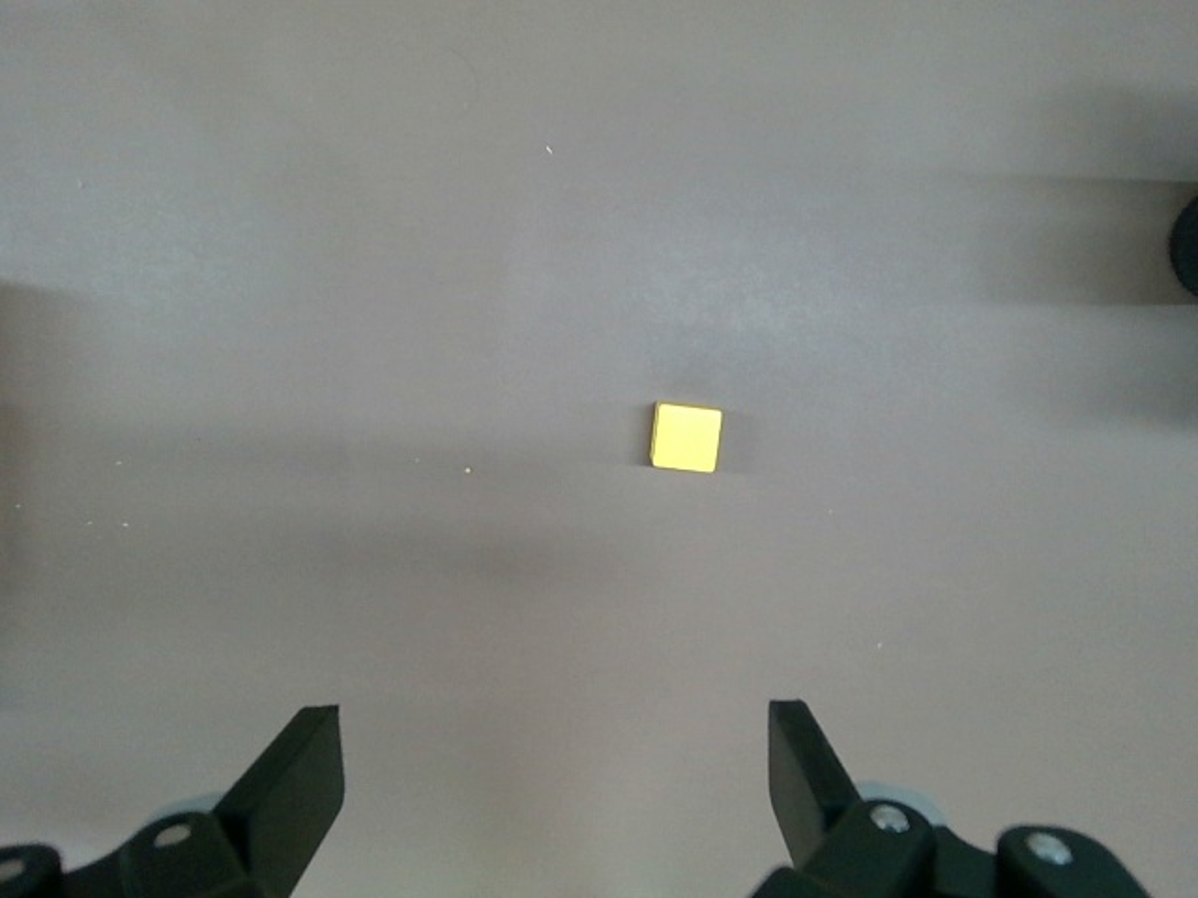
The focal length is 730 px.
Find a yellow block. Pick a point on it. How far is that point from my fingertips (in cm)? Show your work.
Where the fingertips would meet: pixel (556, 715), depth ≈ 16.4 cm
Yellow block: pixel (684, 429), depth ≈ 56.8 cm
Ahead = object depth - fingertip depth = 56.8 - 16.4 = 40.4 cm
Right of the fingertips ≈ 7.4 cm
Down from the fingertips ≈ -7.7 cm
Distance = sqrt(ahead^2 + right^2 + down^2) = sqrt(40.4^2 + 7.4^2 + (-7.7)^2) = 41.8 cm
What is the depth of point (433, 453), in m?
0.624
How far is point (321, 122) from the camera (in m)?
0.593
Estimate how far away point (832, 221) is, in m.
0.589
